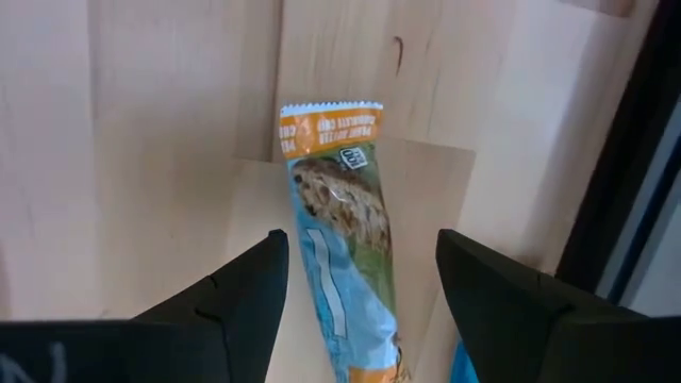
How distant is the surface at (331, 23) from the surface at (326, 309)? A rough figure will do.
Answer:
9 centimetres
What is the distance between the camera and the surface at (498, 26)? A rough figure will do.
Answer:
12 centimetres
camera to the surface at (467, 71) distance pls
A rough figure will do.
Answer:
12 centimetres
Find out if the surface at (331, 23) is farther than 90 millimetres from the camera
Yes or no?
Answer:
Yes
